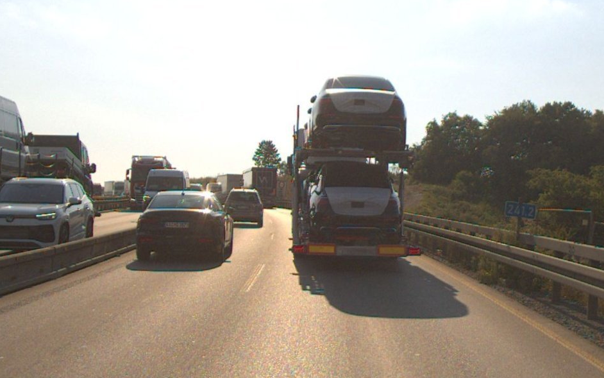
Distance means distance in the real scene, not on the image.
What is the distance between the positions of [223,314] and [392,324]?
220 cm

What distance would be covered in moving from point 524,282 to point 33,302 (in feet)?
25.1

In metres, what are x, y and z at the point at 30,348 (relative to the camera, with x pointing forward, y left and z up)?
(10.11, 2.59, -1.45)

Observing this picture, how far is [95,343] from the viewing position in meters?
10.5

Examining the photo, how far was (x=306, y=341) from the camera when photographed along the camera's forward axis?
10.8 m

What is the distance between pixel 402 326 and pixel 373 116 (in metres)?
8.41

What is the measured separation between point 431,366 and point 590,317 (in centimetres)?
481

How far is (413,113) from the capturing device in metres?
19.7

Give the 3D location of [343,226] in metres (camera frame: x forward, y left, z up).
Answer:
(19.62, -0.81, -0.68)

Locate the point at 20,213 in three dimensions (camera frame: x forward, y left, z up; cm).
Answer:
(2198, 583, -48)

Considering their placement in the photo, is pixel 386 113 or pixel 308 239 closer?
pixel 386 113

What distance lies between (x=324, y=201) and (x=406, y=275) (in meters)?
2.05

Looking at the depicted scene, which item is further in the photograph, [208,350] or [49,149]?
[49,149]

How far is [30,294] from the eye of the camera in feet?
49.5

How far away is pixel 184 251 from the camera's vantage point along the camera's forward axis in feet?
69.2

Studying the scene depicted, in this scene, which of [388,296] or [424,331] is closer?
[424,331]

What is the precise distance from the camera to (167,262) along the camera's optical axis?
856 inches

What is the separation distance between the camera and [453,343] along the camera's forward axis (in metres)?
10.7

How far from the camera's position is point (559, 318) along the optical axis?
12.9 metres

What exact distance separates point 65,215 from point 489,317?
1221 centimetres

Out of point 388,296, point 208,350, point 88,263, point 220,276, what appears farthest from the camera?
point 88,263

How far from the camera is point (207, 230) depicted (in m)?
21.1

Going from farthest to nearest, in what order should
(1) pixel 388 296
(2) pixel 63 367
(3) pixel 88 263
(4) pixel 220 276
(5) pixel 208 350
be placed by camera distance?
(3) pixel 88 263, (4) pixel 220 276, (1) pixel 388 296, (5) pixel 208 350, (2) pixel 63 367
